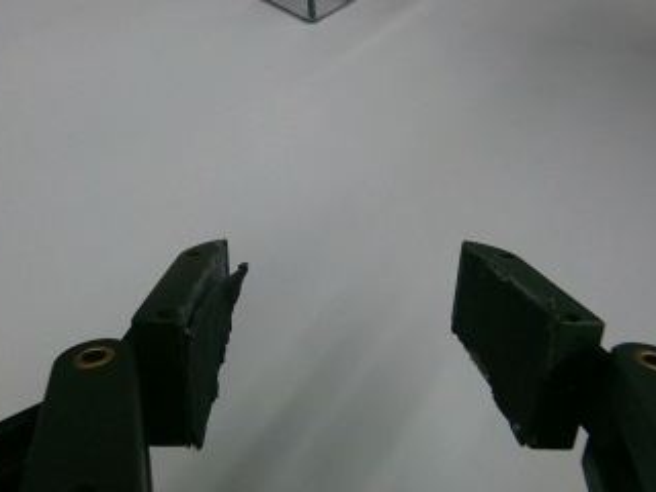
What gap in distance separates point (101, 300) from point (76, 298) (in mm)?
10

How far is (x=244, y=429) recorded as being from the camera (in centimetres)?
15.8

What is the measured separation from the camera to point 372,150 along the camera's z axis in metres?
0.247

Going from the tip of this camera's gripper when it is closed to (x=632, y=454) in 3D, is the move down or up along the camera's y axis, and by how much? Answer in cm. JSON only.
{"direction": "down", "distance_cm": 2.1}

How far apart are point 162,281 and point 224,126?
0.186 metres

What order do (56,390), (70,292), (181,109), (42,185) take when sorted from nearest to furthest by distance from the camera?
(56,390) < (70,292) < (42,185) < (181,109)

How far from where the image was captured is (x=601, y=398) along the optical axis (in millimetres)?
70

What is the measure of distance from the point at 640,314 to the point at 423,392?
0.360ft

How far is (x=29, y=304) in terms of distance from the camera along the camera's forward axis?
176 mm

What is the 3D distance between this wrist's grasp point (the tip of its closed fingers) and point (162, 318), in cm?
5.4

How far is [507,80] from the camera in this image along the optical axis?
0.296 m

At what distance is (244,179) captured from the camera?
22.6 cm

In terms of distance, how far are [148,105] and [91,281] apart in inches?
4.63

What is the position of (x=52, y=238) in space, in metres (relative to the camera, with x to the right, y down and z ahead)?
(-0.126, -0.003, 0.195)

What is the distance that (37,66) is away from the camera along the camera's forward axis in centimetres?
26.3

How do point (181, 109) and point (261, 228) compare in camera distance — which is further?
point (181, 109)

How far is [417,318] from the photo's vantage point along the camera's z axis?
191 mm

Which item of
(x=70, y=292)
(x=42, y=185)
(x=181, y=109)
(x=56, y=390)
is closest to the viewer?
(x=56, y=390)

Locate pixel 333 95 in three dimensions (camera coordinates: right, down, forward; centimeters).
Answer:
(0.3, -9.2, 27.1)

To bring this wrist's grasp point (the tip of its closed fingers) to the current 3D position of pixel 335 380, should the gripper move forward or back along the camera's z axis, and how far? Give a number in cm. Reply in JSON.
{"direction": "forward", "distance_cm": 5.9}

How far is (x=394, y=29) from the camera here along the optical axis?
0.320 metres

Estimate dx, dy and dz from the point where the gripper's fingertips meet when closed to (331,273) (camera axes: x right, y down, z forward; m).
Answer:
(-0.003, 0.006, 0.086)

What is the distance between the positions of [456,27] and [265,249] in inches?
9.39

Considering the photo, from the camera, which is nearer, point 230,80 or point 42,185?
point 42,185

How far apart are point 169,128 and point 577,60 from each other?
0.923 feet

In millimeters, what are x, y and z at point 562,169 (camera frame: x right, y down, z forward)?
(130, -43, 253)

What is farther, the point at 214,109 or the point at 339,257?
the point at 214,109
